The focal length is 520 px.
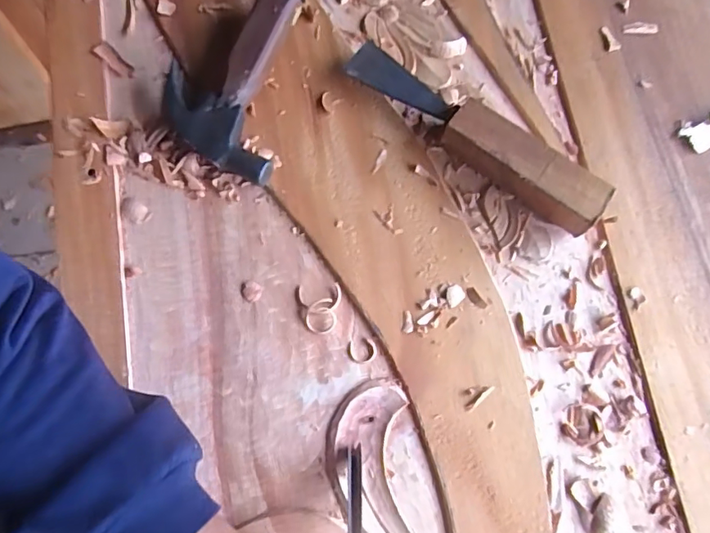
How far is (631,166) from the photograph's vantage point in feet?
1.337

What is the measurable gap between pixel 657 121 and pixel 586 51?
0.264 ft

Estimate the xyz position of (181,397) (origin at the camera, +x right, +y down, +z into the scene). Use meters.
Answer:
(-0.121, 0.092, 0.363)

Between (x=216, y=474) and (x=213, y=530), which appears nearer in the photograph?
(x=213, y=530)

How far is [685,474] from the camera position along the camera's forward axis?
356 millimetres

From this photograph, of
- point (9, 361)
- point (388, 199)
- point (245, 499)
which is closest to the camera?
point (9, 361)

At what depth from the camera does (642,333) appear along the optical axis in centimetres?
38.0

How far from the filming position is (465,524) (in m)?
0.347

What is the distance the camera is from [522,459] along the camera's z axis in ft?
1.174

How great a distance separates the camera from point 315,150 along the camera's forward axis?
1.333 ft

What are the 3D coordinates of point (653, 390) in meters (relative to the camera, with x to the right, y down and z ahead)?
(0.214, 0.089, 0.371)

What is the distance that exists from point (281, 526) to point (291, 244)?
0.196 meters

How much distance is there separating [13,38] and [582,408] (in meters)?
1.337

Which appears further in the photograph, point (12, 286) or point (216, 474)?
point (216, 474)

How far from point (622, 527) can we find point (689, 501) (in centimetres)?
4.9

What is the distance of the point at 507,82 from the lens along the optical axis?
42.8 centimetres

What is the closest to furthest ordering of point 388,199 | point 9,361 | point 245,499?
1. point 9,361
2. point 245,499
3. point 388,199

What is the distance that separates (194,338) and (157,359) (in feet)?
0.095

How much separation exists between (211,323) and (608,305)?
0.294 m

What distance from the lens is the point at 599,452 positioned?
1.191ft

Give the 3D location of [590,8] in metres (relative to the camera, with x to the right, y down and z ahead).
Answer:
(0.199, -0.218, 0.438)

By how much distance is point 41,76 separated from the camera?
1231mm

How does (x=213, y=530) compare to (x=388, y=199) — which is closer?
(x=213, y=530)
